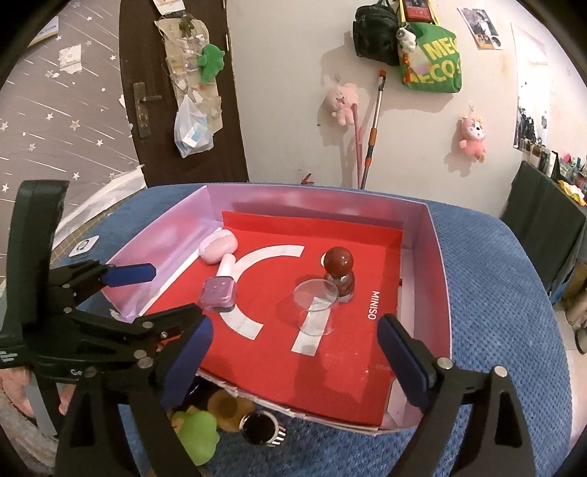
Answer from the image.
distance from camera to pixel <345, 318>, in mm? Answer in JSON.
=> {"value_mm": 198}
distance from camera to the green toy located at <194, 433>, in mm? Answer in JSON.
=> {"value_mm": 97}
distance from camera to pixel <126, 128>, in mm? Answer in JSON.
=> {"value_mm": 548}
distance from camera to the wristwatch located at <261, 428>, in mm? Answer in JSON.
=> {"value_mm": 110}
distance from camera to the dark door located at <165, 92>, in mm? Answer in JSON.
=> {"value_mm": 689}
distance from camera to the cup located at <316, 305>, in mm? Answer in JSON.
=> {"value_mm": 179}
